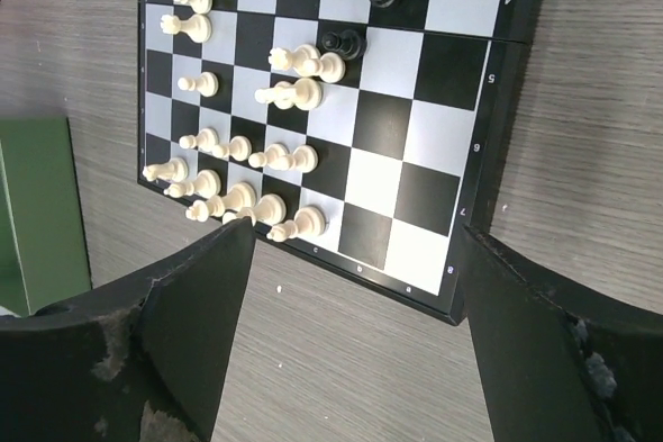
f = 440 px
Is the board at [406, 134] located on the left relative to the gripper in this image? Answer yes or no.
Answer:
No
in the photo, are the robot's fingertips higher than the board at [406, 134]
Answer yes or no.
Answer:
No.
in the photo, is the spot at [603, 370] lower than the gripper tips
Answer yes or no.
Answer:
Yes.
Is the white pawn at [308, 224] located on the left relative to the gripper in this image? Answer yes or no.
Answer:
Yes
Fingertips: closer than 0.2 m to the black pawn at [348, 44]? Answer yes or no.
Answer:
Yes
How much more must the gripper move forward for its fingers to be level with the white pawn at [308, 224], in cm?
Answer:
Around 6.1 cm forward.
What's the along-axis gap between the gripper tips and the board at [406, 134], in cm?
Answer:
That'd be 7.8 cm.
